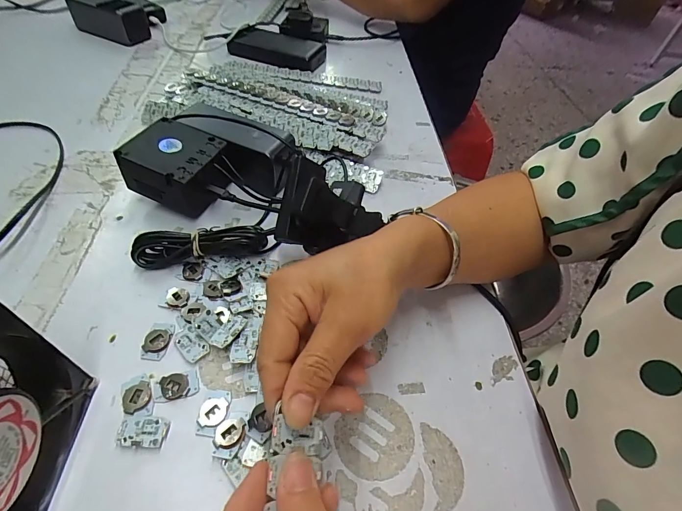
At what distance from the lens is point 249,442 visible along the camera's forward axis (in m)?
0.23

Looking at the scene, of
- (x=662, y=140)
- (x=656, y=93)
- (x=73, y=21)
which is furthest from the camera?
(x=73, y=21)

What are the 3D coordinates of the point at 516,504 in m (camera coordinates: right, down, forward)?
(0.111, 0.158, 0.226)

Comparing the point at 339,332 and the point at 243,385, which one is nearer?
the point at 339,332

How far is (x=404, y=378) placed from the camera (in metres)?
0.27

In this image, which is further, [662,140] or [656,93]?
[656,93]

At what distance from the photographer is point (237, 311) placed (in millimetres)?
285

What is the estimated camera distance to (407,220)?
0.26 metres

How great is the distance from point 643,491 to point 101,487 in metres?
0.29

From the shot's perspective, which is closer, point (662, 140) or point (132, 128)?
point (662, 140)

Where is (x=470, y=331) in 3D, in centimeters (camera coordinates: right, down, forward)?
(11.0, 6.4, 30.5)

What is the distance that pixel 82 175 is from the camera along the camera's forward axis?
39.4 cm

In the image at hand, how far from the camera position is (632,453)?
168 millimetres

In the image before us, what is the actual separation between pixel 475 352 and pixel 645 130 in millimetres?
191

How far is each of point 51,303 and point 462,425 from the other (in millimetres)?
337

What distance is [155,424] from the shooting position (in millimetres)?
237

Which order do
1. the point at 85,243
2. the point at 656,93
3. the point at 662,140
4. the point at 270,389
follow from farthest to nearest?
the point at 85,243 > the point at 656,93 > the point at 662,140 > the point at 270,389

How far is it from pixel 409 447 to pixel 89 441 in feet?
0.68

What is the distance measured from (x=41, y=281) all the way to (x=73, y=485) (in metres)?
0.18

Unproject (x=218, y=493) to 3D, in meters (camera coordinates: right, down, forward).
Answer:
(-0.075, 0.145, 0.219)

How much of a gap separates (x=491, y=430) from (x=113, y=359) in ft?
0.92

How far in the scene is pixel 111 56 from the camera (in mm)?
601

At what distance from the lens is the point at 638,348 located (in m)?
0.17
